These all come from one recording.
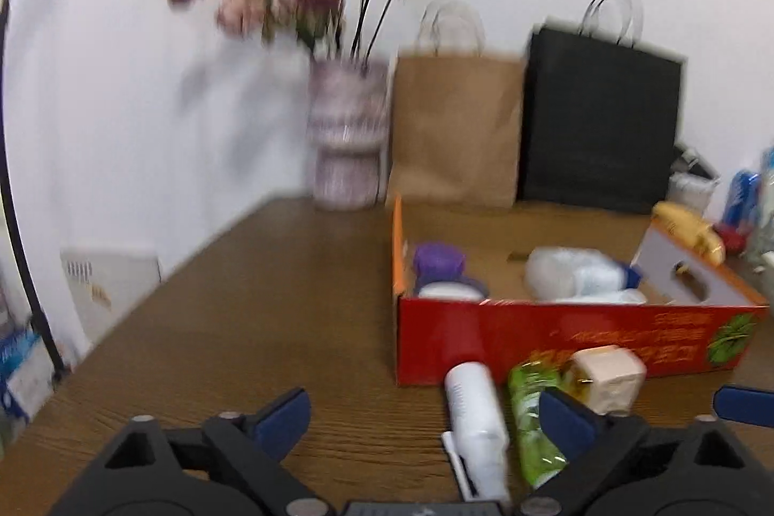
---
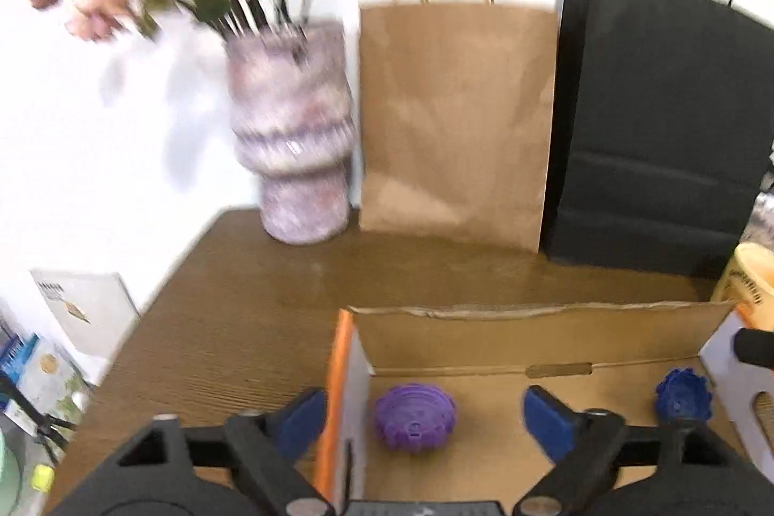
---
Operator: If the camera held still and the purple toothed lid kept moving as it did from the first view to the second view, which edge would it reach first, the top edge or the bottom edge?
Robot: The bottom edge
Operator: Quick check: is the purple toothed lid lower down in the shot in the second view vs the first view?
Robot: Yes
